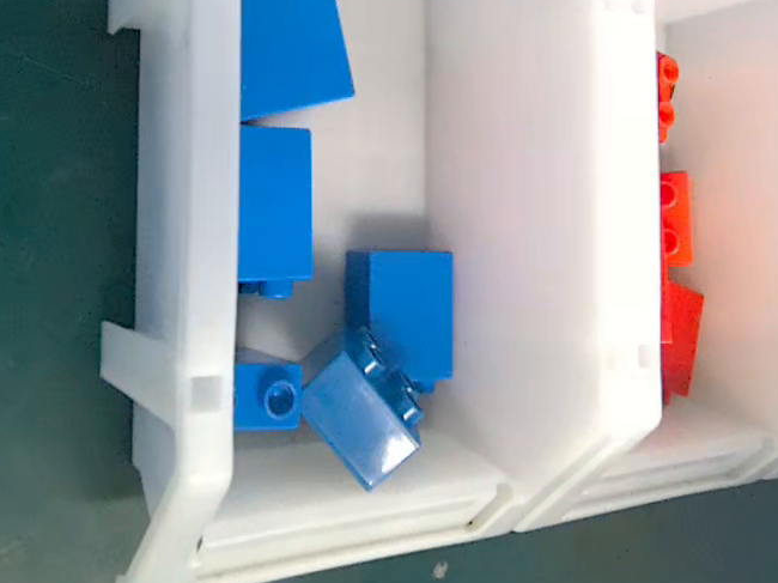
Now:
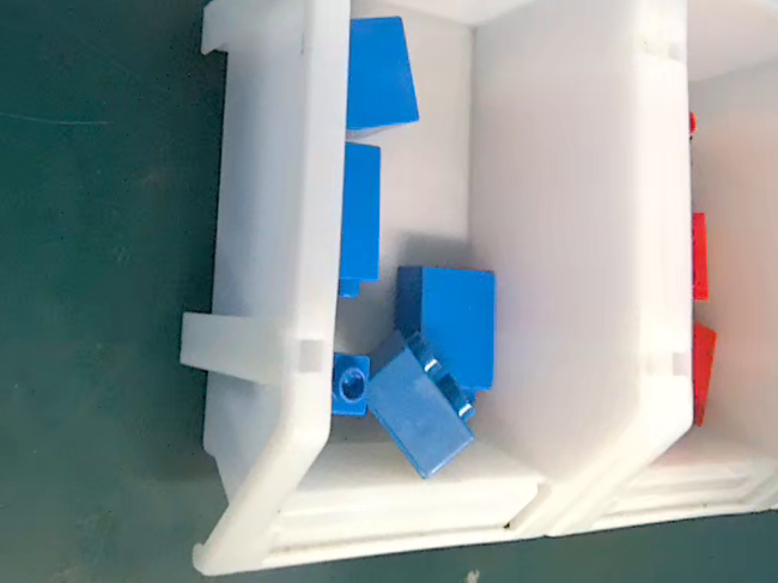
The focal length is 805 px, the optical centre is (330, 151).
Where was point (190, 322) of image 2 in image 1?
[108, 333]
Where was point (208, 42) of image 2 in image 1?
[115, 20]
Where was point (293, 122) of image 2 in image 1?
[183, 121]
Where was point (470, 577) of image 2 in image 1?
[437, 570]
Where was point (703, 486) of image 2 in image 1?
[687, 466]
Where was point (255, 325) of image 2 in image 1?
[159, 349]
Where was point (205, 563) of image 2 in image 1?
out of view
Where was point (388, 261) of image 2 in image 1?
[328, 250]
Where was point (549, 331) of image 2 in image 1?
[509, 317]
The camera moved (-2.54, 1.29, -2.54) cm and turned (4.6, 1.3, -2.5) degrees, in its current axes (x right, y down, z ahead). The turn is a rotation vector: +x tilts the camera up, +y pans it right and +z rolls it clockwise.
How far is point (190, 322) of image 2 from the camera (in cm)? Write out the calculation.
Same point in image 1: (108, 333)
Lens distortion: small, but non-square pixels can throw off triangulation
Estimated depth ≈ 23.3 cm
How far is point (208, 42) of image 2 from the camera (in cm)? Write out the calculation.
Same point in image 1: (115, 20)
Lens distortion: small, but non-square pixels can throw off triangulation
Estimated depth ≈ 24.9 cm
